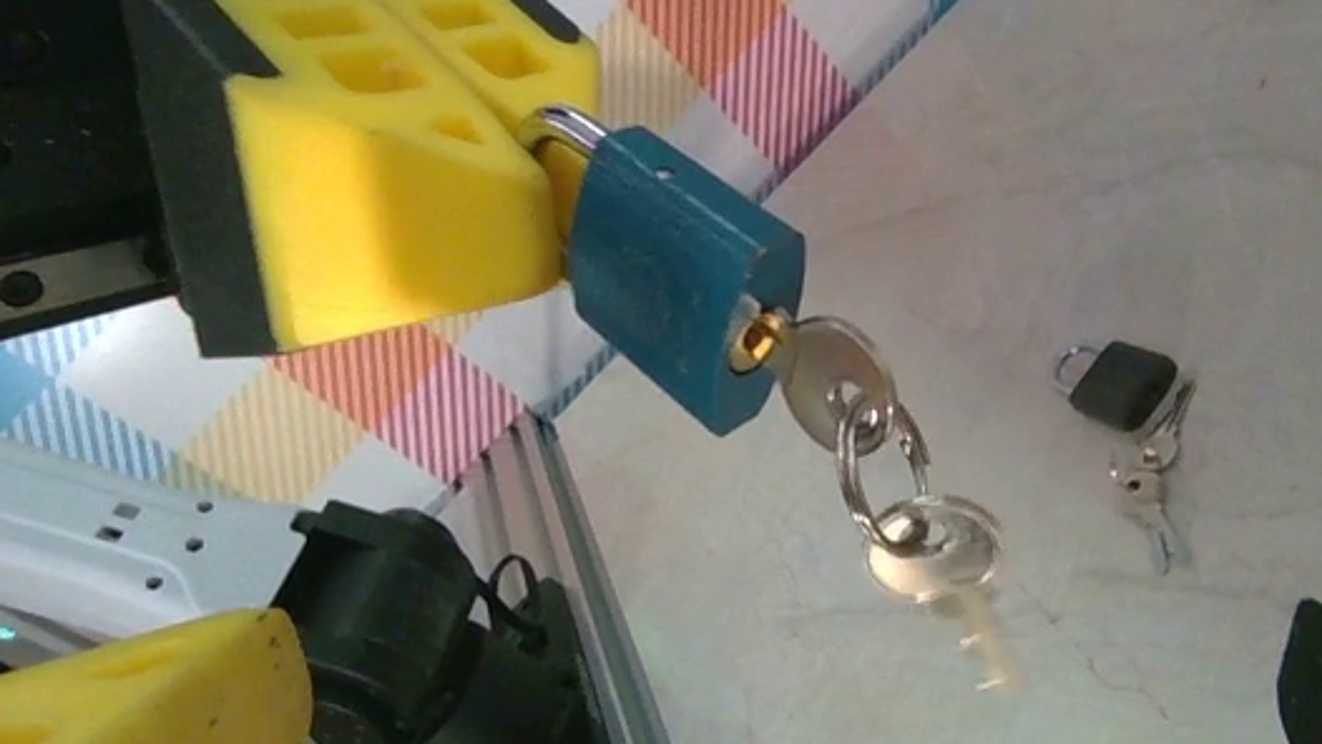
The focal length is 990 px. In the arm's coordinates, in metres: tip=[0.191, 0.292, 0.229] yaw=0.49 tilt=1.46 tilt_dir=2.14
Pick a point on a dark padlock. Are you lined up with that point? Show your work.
Dark padlock: pixel (1122, 378)
Spot straight below the gripper: below the image
Gap right in the image ~ 0.006 m
Gap up in the image ~ 0.226 m
Image right, in the arm's axes = (cos(yaw), sin(yaw)) = (cos(0.49), sin(0.49)) = (0.882, 0.471)
Image up, in the arm's axes = (-sin(yaw), cos(yaw)) = (-0.471, 0.882)
Move = gap right * image right + gap up * image up = 0.006 * (0.882, 0.471) + 0.226 * (-0.471, 0.882) = (-0.101, 0.202) m
Target = tip + move = (0.191, 0.292) + (-0.101, 0.202) = (0.090, 0.494) m
Distance to move = sqrt((-0.101)**2 + 0.202**2) = 0.226 m
Lined up (within 0.02 m)? 0.226 >= 0.02, so no
